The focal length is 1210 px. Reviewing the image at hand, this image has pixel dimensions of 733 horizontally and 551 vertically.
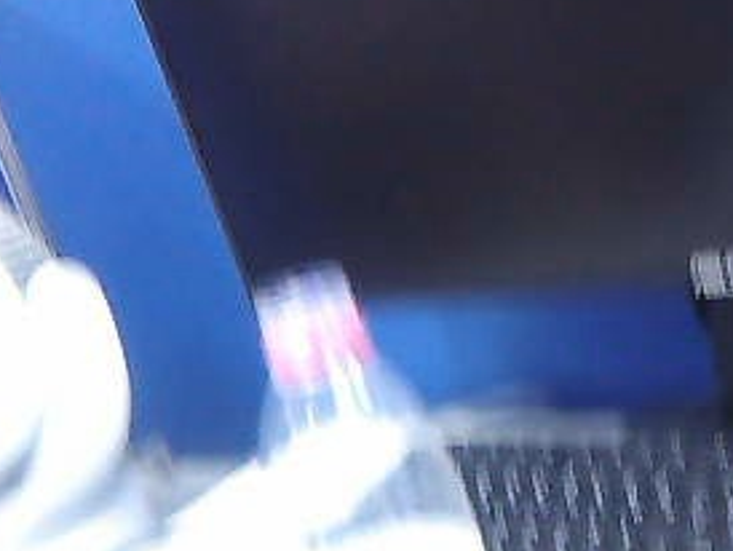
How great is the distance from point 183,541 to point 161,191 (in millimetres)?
322

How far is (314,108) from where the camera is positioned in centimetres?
67.0

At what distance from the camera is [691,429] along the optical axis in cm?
63.3

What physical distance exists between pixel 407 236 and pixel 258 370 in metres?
0.376

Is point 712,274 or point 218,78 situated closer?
point 712,274

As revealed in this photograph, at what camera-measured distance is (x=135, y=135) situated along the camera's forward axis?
0.997 meters

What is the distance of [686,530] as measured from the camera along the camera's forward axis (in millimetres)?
555

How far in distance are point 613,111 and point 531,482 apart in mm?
211

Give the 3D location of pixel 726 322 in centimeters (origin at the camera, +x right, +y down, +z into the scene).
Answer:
(18.5, 2.4, 61.2)

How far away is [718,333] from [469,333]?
26.4cm

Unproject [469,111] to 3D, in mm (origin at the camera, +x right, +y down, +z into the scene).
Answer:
(51, -82, 610)

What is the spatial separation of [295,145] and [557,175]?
163 millimetres

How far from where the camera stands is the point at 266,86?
68.3 centimetres

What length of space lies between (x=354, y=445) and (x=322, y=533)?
0.091 ft

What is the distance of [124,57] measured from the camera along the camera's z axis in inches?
38.20

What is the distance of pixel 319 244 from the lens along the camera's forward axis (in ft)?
2.326

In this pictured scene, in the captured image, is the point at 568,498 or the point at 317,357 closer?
the point at 317,357

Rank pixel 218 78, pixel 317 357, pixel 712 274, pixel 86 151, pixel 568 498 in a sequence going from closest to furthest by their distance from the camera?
pixel 317 357 → pixel 712 274 → pixel 568 498 → pixel 218 78 → pixel 86 151

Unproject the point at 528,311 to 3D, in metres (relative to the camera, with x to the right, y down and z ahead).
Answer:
(0.109, 0.024, 0.819)

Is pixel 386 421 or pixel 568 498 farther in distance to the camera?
pixel 568 498

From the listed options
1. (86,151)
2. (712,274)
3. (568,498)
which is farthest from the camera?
(86,151)

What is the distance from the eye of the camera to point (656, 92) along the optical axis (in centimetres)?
54.3

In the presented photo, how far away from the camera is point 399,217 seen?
666 millimetres
